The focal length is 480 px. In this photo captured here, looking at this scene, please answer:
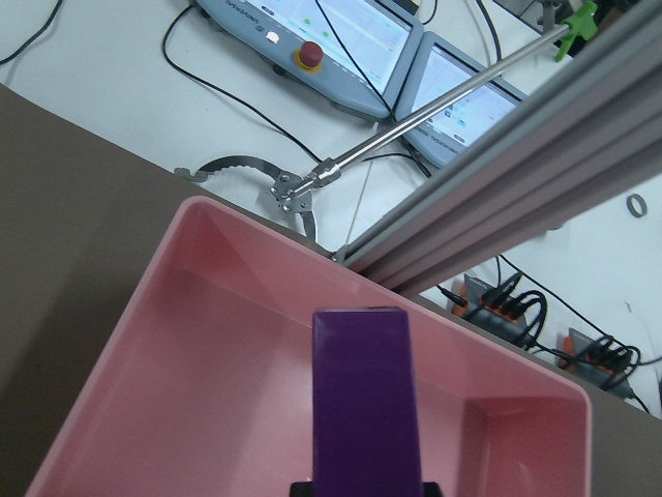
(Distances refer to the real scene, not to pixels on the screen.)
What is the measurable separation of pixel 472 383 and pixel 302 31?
0.479 meters

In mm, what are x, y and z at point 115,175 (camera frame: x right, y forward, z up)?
(-168, 374, 59)

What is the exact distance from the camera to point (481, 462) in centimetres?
41.5

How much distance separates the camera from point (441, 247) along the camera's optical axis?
326 millimetres

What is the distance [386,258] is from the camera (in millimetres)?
356

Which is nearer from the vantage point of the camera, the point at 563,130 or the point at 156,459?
the point at 563,130

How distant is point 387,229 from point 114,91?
0.365 m

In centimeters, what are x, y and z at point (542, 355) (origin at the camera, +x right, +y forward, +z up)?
(27.3, 62.2, -13.5)

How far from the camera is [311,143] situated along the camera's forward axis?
607 millimetres

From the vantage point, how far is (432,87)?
0.699 metres

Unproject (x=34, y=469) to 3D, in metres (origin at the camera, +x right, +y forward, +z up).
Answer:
(-0.178, 0.286, -0.131)

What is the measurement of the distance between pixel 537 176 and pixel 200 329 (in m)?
0.249

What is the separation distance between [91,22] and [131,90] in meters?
0.095

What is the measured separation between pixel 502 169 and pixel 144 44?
1.564ft

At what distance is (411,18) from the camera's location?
0.729 m

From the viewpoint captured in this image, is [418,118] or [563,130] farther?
[418,118]

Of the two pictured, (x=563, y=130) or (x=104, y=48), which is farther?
(x=104, y=48)

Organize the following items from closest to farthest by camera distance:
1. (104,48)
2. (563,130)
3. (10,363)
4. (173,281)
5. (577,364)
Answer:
(563,130)
(10,363)
(173,281)
(104,48)
(577,364)

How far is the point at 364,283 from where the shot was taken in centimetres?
31.5

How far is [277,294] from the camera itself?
363 mm

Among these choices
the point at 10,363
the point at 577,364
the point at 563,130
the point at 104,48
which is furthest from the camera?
the point at 577,364

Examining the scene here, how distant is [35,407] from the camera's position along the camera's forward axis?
0.298 metres

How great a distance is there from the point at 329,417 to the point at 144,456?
0.222 meters
